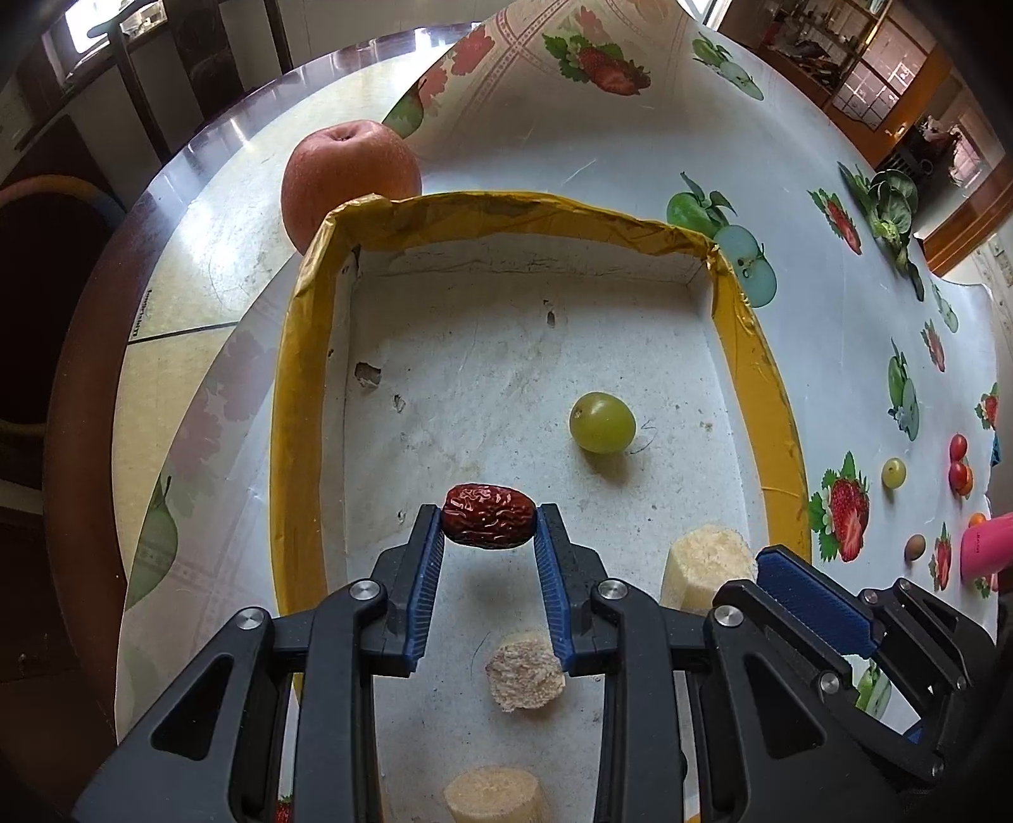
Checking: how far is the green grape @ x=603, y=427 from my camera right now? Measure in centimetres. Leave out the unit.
14.3
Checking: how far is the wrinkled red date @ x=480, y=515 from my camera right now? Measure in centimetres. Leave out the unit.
11.1
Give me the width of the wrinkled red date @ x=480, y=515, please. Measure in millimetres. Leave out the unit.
19
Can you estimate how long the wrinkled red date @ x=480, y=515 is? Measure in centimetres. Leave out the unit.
2.8
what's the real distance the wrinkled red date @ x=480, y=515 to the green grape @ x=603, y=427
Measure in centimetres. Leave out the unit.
6.1
